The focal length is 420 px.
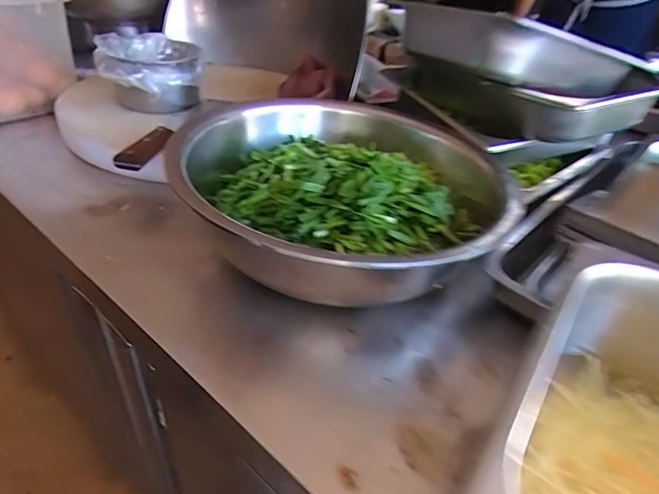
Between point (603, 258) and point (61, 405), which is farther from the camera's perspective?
point (61, 405)

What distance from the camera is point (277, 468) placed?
1.020ft

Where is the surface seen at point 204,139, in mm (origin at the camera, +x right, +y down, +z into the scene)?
(-143, -123, 481)

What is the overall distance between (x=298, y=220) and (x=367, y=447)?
0.207 metres

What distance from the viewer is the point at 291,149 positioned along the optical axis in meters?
0.498

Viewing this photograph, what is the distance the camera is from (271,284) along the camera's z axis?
0.399 meters

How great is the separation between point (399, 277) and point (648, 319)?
0.651 ft

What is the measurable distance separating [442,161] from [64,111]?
578 millimetres

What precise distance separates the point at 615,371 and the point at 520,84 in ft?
1.152

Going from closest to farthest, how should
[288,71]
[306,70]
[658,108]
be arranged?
[306,70] → [288,71] → [658,108]

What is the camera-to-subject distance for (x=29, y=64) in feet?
2.244

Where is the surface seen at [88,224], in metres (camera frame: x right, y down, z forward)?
(-0.280, -0.026, 0.490)

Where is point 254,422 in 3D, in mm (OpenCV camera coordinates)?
(-58, 135, 326)

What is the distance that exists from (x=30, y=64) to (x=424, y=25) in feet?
2.047

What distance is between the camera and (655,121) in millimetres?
969

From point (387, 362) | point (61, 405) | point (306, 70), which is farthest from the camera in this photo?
point (61, 405)

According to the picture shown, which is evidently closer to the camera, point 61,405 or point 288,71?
point 288,71

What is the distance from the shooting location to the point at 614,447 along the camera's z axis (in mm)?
287

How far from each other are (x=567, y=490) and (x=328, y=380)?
18.3 centimetres

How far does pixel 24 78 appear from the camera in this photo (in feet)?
2.259

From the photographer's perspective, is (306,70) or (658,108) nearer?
(306,70)

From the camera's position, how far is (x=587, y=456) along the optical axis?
28.3 centimetres

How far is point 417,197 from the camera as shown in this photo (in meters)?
0.438
